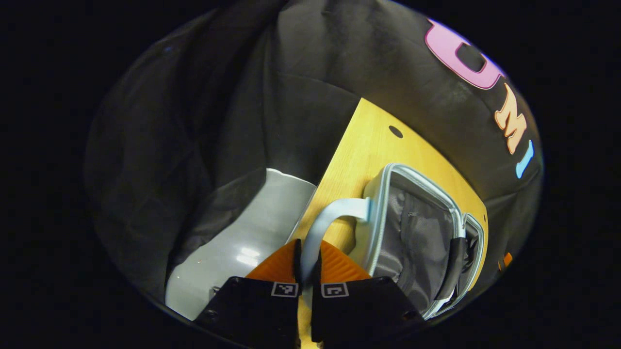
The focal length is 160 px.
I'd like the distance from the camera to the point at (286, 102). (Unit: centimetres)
53.6 cm
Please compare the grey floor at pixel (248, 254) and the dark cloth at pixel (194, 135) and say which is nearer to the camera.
the dark cloth
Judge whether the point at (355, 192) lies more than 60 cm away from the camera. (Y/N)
N
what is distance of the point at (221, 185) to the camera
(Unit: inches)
24.8 in
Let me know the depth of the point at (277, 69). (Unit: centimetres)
39.9 cm
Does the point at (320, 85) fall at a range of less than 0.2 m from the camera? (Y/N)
N
